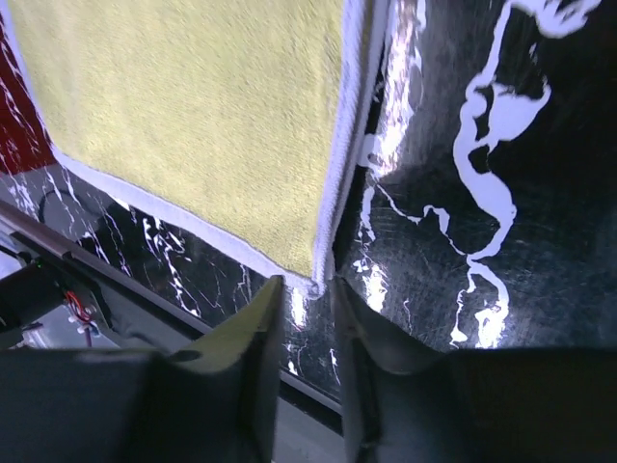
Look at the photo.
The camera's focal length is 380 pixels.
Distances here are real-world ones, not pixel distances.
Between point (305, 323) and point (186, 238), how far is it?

about 10.2 cm

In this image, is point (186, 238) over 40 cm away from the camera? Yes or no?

no

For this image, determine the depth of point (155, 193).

about 23.8 cm

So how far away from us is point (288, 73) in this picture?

about 14.2 cm

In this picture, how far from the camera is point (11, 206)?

about 48.6 cm

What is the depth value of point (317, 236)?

about 17.7 cm

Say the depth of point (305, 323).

about 23.1 cm

